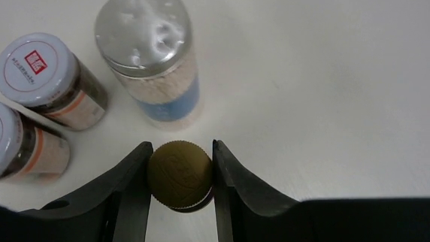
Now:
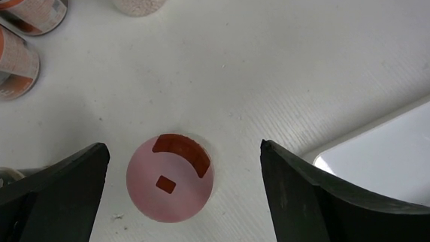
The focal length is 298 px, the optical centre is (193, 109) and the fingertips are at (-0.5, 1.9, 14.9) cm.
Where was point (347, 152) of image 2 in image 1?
out of view
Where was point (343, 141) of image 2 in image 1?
out of view
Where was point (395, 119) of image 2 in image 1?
out of view
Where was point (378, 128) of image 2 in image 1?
out of view
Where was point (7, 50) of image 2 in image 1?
[43, 155]
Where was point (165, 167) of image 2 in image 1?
out of view
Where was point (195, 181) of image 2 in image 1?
out of view
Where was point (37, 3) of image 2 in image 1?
[79, 113]
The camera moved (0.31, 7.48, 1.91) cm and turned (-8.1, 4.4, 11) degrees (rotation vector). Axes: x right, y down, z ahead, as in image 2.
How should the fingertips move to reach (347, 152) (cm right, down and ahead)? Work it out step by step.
Same point in image 1: out of view, so can't triangulate
Depth ≈ 24.7 cm
Right of the camera = (x − centre x) × depth / focal length = (347 − 193) × 24.7 / 298 = 12.8 cm
Down from the camera = (y − centre y) × depth / focal length = (152 − 109) × 24.7 / 298 = 3.6 cm
Offset = (right, down, depth) − fingertips = (12.8, 3.6, 24.7) − (-0.5, 1.9, 14.9) = (13.3, 1.7, 9.8) cm
Would closing now pinch that exact spot? no
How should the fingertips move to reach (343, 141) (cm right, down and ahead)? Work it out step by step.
Same point in image 1: out of view, so can't triangulate
Depth ≈ 24.1 cm
Right of the camera = (x − centre x) × depth / focal length = (343 − 193) × 24.1 / 298 = 12.1 cm
Down from the camera = (y − centre y) × depth / focal length = (141 − 109) × 24.1 / 298 = 2.6 cm
Offset = (right, down, depth) − fingertips = (12.1, 2.6, 24.1) − (-0.5, 1.9, 14.9) = (12.6, 0.7, 9.2) cm
Would closing now pinch that exact spot? no
